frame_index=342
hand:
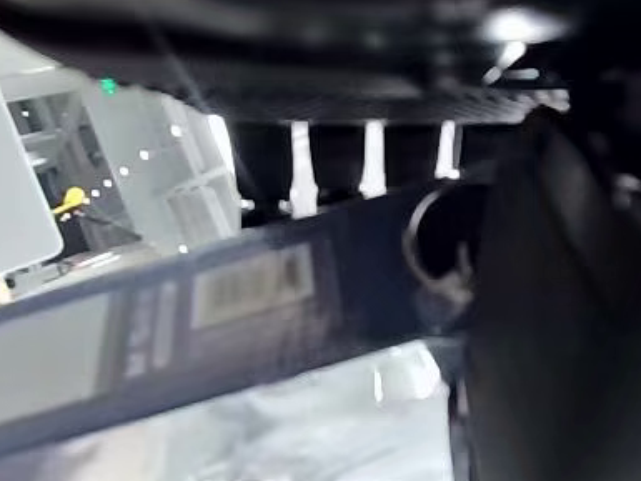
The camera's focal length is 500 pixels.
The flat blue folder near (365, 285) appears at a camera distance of 0.079 m.
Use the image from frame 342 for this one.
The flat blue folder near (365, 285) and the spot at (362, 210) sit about 0.013 m from each other.
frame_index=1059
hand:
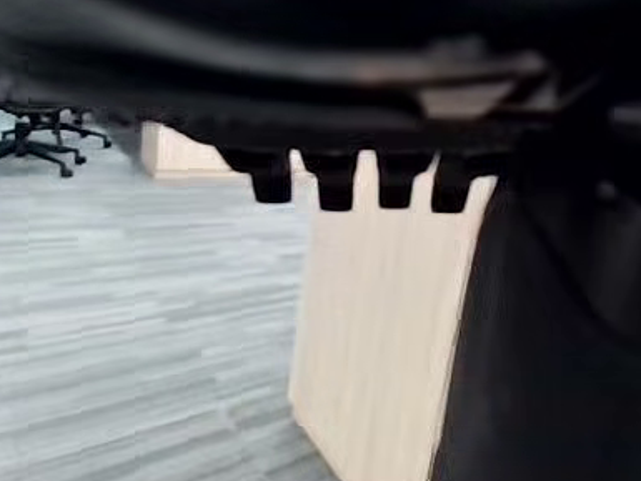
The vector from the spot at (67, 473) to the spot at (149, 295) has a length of 0.568 m.
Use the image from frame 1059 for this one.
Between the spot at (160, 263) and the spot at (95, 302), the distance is 0.265 m.
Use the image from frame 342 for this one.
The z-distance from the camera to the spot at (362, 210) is 0.084 m.
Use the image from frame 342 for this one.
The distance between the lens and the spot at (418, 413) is 0.092 m.
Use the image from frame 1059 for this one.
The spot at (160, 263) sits 1.543 m from the camera.
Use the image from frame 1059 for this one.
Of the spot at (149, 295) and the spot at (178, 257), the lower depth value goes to the spot at (149, 295).
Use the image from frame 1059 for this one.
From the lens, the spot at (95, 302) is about 1.304 m away.
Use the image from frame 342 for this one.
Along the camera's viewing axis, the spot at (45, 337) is 0.091 m out.
